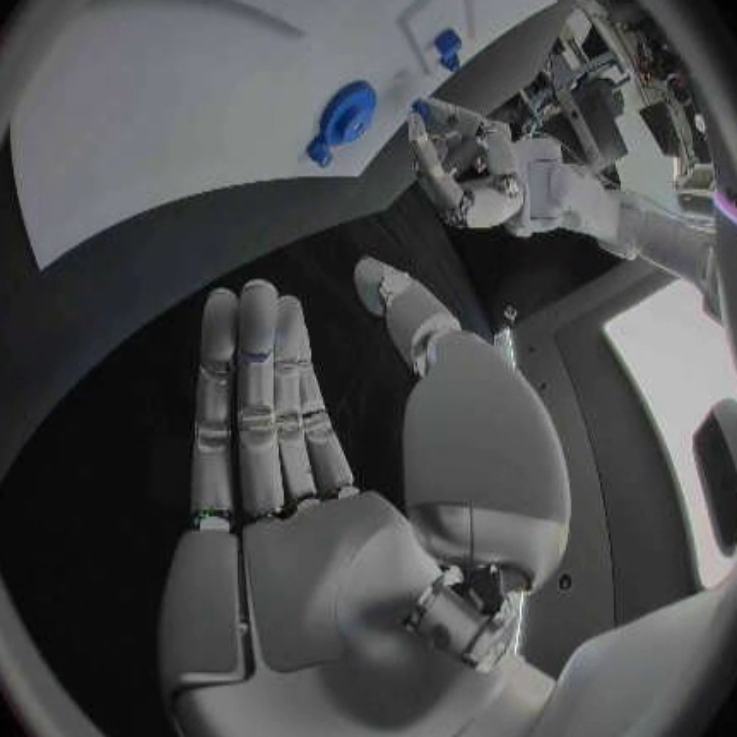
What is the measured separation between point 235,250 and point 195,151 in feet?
0.546

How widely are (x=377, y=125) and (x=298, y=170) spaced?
0.372 feet

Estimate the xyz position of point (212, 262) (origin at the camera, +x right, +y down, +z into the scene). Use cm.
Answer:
(-18.2, -9.9, 22.1)

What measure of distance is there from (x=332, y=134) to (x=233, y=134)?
9.2cm

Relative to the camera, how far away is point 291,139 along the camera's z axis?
5.85 inches

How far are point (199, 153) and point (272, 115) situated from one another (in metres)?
0.055

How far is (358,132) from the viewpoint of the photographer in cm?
17.3

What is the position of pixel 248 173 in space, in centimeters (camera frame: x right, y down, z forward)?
(-9.7, -12.8, 14.7)

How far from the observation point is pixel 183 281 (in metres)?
0.197

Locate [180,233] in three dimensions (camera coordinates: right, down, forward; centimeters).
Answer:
(-16.3, -9.4, 14.5)

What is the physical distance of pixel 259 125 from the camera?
0.113 m

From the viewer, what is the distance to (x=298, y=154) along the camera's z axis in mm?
173

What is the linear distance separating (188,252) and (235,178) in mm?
84

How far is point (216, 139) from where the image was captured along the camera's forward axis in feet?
0.314

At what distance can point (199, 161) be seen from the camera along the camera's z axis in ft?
0.325

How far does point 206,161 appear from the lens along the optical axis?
104 mm

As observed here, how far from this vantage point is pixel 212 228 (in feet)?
0.586

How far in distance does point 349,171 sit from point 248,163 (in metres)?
0.192
